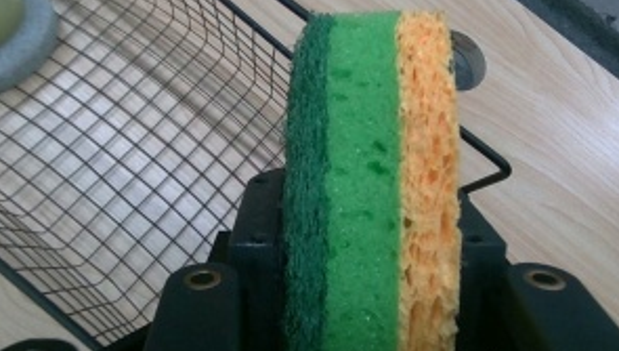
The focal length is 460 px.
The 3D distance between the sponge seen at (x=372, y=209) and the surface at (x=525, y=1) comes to 130.7 cm.
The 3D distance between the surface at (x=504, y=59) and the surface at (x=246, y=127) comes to 19.9 cm.
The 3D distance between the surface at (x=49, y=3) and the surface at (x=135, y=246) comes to 14.9 cm.
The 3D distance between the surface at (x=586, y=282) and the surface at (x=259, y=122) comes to 23.4 cm.
